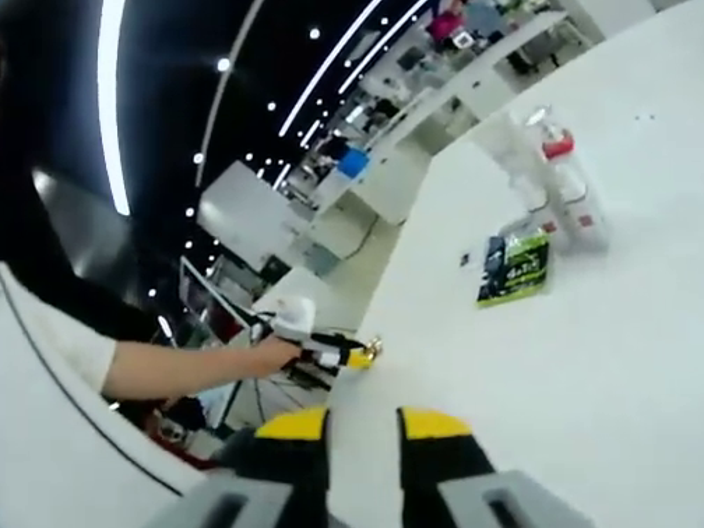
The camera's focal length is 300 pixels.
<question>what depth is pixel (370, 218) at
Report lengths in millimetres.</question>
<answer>4128 mm</answer>
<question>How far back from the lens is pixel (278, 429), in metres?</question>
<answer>0.080 m</answer>
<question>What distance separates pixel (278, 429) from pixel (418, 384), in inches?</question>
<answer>13.4 in</answer>
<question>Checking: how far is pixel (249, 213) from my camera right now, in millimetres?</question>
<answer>4510 mm</answer>
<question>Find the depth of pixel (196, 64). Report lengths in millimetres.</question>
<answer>2102 mm</answer>
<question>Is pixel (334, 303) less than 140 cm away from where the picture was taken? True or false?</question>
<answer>false</answer>
